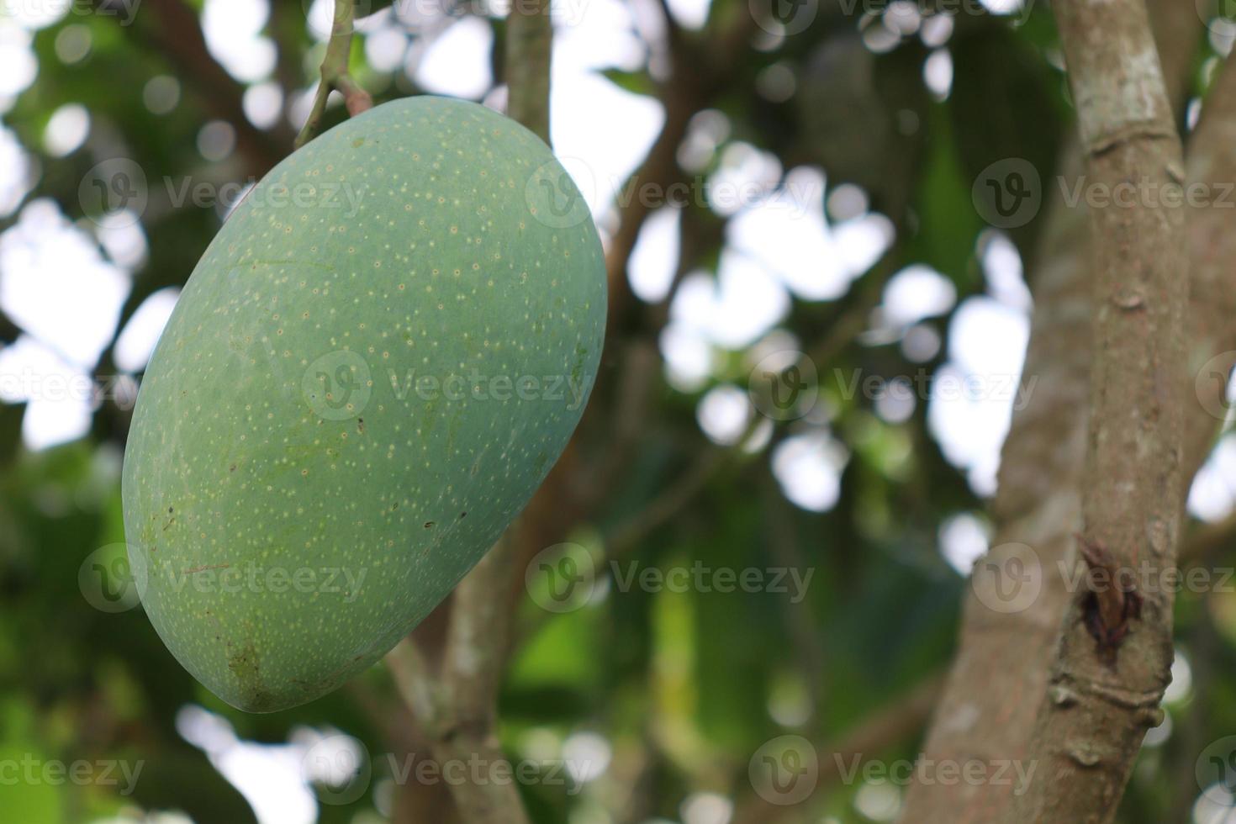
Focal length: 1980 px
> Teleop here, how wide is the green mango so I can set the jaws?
75 millimetres.
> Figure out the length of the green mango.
120 millimetres.
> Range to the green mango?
360 millimetres.
